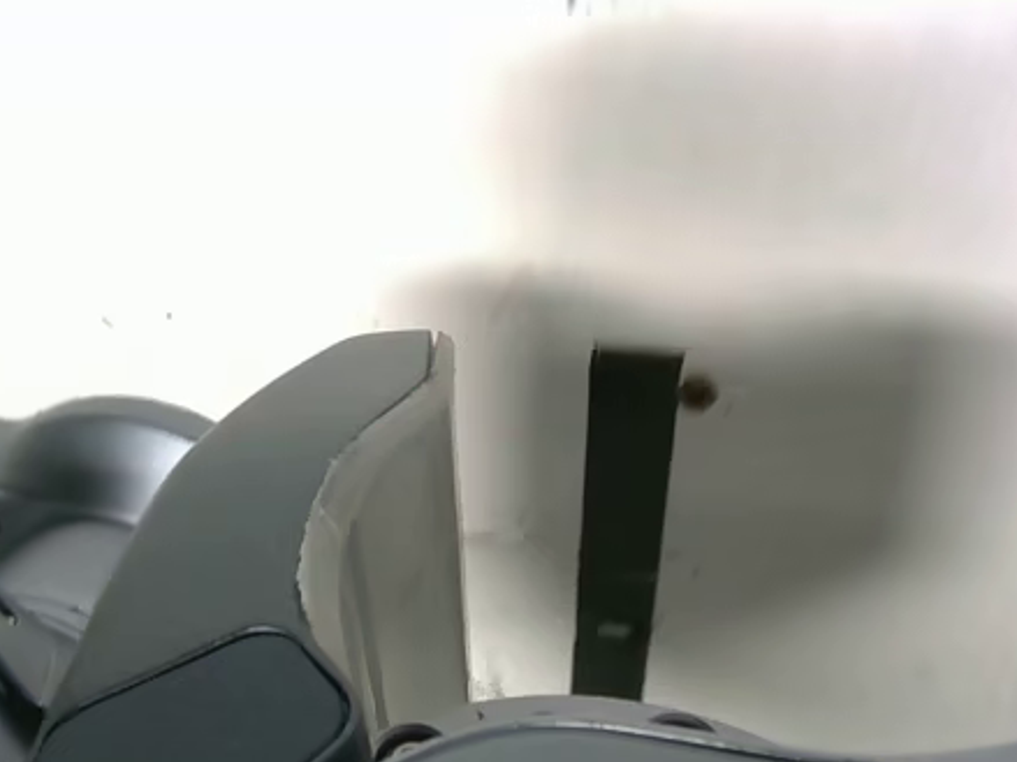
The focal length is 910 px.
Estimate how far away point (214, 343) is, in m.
0.219
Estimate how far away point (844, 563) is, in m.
0.217
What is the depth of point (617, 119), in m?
0.177
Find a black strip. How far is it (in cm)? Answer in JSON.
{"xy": [631, 517], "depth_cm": 22.1}
